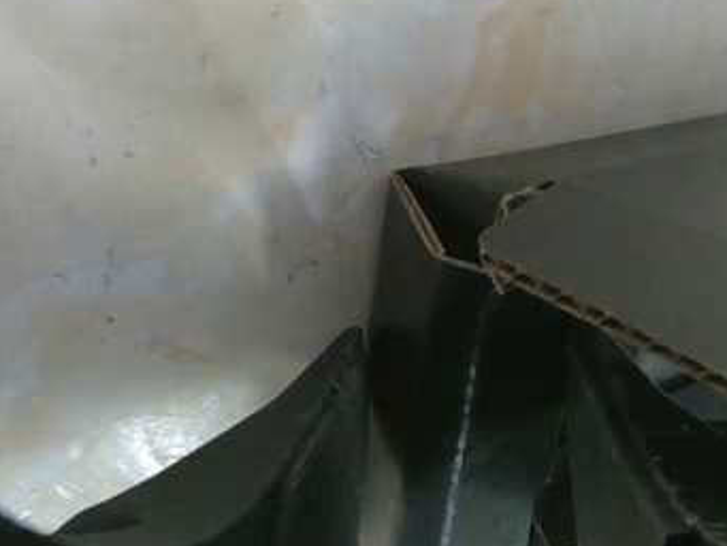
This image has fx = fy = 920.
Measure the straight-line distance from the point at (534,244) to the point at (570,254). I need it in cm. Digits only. 0.5
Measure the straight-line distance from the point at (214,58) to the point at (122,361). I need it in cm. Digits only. 4.3
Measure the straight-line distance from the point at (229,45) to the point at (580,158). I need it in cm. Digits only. 6.2
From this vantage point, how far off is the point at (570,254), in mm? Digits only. 118
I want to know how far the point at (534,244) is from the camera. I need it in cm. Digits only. 12.1
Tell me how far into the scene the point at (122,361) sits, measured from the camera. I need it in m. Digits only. 0.130
